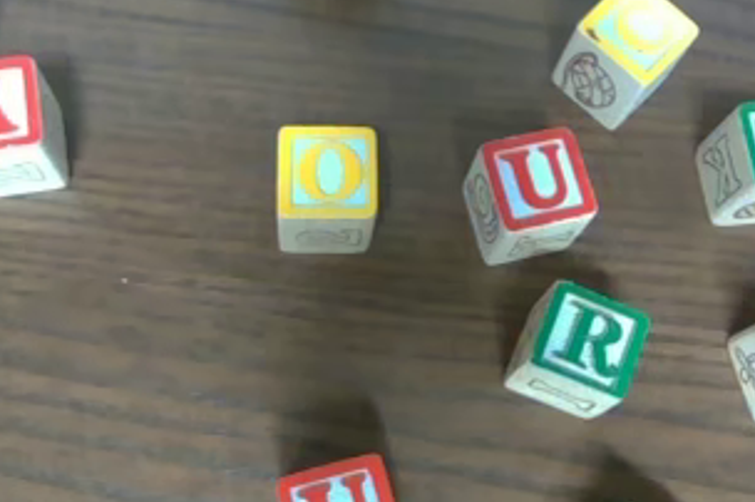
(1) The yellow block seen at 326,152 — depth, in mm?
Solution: Roughly 239 mm
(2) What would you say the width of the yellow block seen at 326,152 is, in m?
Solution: Roughly 0.029 m
